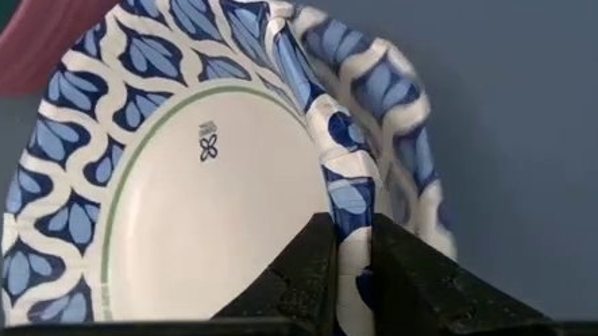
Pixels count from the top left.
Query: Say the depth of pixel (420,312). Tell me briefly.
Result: Measured from the camera, pixel (420,312) is 65 mm away.
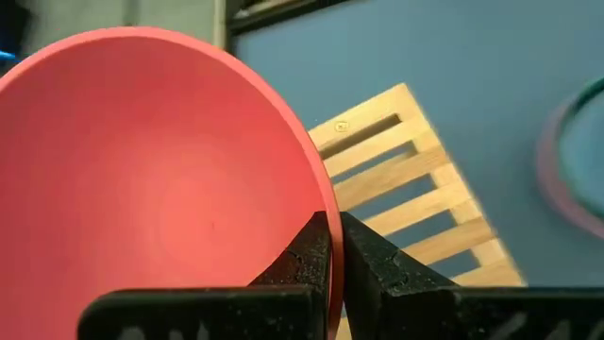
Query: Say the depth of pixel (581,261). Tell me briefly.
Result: Measured from the camera, pixel (581,261) is 304 mm away.
